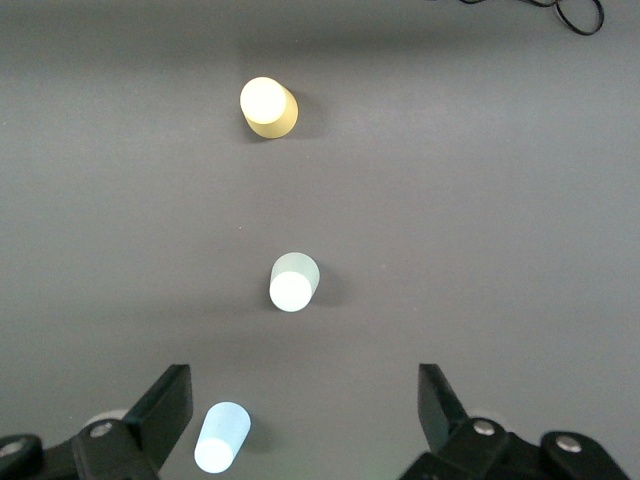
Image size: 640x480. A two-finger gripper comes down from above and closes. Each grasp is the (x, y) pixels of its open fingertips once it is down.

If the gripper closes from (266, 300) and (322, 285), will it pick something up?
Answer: Yes

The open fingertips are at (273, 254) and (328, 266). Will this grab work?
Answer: No

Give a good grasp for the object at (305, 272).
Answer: [[265, 276], [320, 290]]

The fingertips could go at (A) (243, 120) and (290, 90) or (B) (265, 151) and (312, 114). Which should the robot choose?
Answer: A

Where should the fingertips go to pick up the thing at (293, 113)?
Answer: [[246, 128], [292, 89]]

